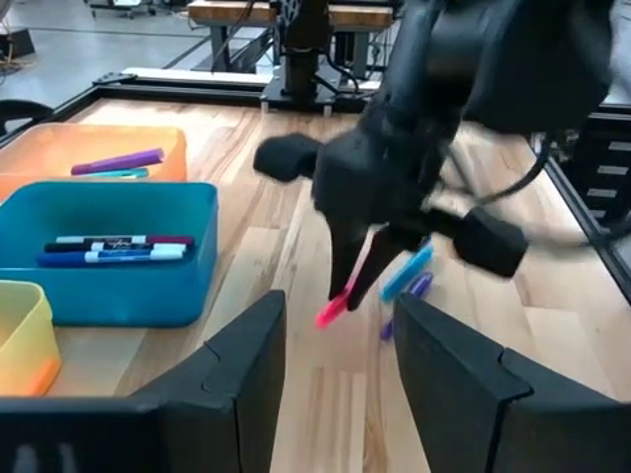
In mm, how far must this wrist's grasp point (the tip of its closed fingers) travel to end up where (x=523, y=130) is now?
136

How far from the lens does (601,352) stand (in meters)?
0.335

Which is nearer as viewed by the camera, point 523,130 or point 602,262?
point 523,130

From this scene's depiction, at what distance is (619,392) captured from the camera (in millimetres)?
307

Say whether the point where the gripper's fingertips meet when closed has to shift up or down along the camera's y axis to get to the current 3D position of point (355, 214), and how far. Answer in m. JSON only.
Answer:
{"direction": "up", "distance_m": 0.032}

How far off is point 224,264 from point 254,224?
0.239 feet

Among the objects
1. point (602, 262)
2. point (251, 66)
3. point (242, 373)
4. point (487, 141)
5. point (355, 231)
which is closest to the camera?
point (242, 373)

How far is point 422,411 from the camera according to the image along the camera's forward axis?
0.087 m

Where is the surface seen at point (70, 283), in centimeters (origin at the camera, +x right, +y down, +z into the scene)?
(-18.0, 3.4, 30.7)

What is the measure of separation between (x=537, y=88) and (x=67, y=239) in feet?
1.375

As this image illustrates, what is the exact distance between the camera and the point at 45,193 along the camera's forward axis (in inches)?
15.67

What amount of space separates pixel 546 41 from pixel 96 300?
32.6 cm

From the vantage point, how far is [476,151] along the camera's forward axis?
630 mm

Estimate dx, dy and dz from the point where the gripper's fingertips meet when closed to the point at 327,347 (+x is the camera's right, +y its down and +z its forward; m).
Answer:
(0.002, 0.067, 0.224)

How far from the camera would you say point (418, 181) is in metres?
0.252

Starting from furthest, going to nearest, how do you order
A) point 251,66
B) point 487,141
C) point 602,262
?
point 251,66
point 487,141
point 602,262

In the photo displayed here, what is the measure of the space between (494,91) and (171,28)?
577.3 centimetres

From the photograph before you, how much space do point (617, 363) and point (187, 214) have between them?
386 mm

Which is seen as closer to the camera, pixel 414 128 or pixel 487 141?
pixel 414 128

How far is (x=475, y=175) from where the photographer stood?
0.570m

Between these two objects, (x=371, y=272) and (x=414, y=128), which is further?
(x=371, y=272)

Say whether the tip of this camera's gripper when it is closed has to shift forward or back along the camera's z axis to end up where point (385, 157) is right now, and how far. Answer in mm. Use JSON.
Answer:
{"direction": "forward", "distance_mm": 137}

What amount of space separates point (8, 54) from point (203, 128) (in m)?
4.692

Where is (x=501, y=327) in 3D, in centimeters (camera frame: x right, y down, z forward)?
(15.4, 7.6, 35.4)

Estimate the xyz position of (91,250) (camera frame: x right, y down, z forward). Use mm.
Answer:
(-216, 13, 404)

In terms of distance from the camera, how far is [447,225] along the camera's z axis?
27.2 centimetres

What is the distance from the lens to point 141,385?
0.301m
